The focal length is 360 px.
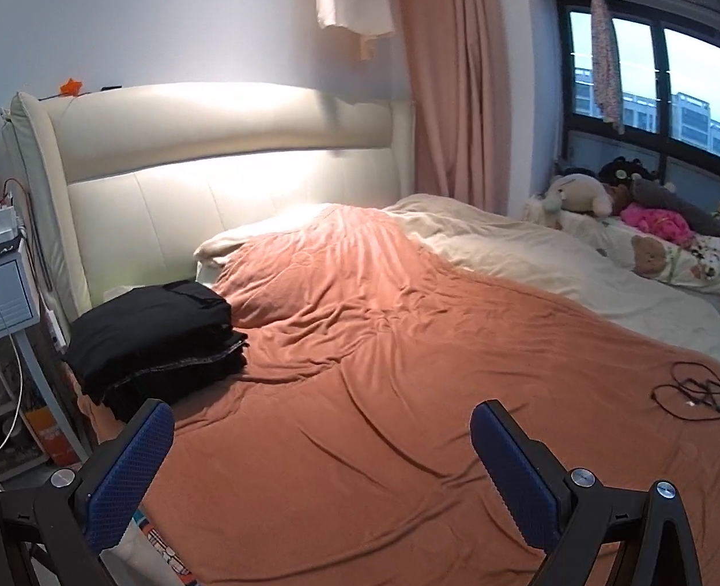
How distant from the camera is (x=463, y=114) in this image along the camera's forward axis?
4.729 feet

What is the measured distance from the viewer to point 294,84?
1.305 metres

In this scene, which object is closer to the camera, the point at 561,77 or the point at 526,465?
the point at 526,465

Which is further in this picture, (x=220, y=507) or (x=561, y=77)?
(x=561, y=77)

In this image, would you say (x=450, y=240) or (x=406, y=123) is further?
(x=406, y=123)

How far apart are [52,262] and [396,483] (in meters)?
0.857

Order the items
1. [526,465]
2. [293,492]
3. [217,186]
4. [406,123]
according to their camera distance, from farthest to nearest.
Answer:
[406,123] > [217,186] > [293,492] > [526,465]

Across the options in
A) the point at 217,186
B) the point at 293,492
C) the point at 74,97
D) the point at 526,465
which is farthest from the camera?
the point at 217,186

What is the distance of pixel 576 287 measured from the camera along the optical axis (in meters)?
0.940

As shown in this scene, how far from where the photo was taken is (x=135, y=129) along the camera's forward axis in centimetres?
79.1

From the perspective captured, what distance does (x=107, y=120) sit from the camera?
0.716m

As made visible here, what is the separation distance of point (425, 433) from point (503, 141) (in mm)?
1408

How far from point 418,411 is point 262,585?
36.3cm

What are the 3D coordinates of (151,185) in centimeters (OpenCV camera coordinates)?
(-58.1, -31.2, 87.2)

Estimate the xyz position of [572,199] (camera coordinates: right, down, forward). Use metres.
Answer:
(0.928, -0.403, 1.339)

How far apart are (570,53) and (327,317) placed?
2229mm

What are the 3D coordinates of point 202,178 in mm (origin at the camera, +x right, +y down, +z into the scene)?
(-474, -354, 998)

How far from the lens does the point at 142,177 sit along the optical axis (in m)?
0.849

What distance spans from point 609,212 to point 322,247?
1.232m

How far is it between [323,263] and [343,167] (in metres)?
0.720

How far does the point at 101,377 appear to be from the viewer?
41.4 centimetres

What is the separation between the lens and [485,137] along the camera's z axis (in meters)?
1.447

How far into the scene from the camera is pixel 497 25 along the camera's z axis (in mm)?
1248
